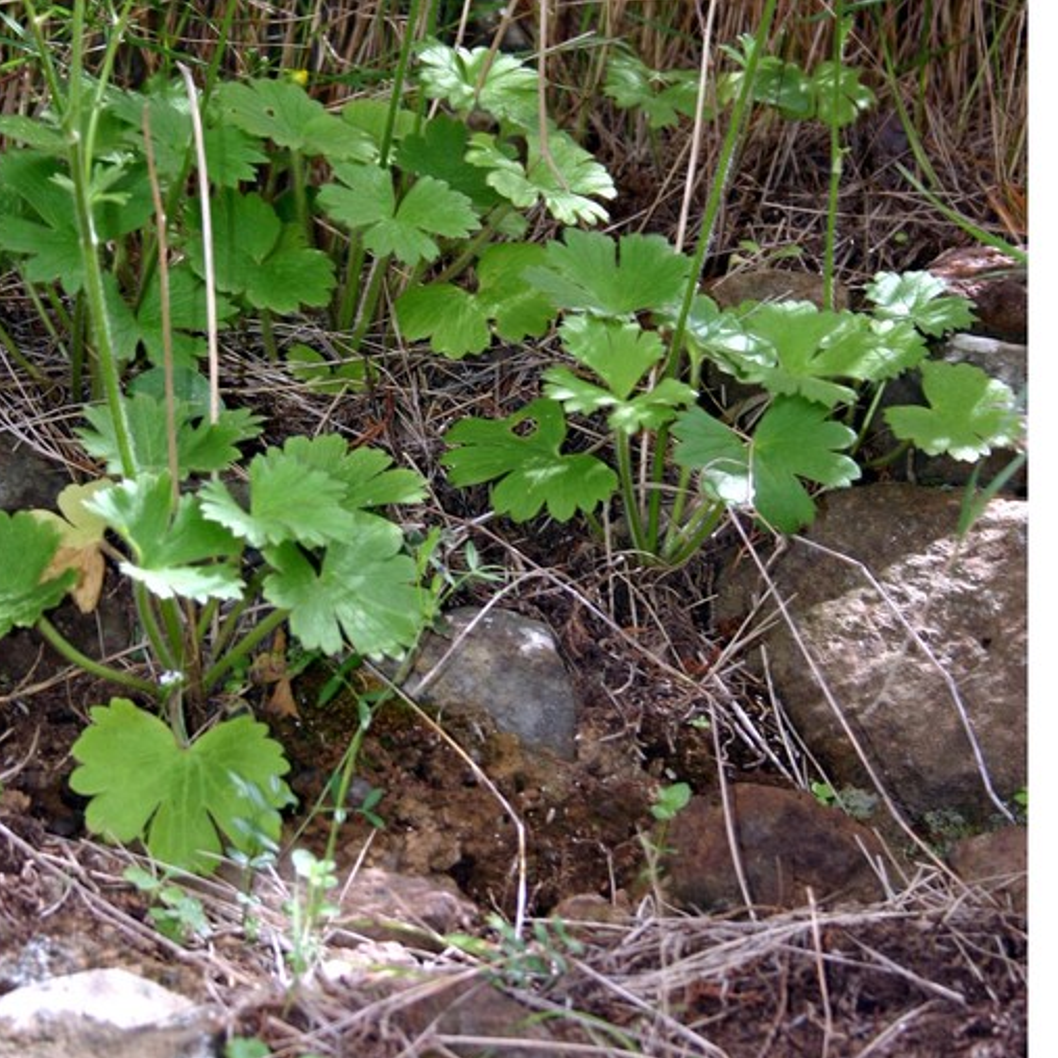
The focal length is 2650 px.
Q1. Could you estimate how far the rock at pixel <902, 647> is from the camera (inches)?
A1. Looks like 38.2 inches.

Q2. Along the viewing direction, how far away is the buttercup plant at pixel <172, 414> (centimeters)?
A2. The camera is 87.9 centimeters from the buttercup plant at pixel <172, 414>.

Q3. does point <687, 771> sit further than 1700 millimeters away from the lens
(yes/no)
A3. no

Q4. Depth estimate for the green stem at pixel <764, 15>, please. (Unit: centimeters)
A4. 91.8 centimeters.

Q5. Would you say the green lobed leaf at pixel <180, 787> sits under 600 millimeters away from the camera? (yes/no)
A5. no

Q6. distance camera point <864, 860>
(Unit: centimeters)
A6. Roughly 90.5 centimeters.

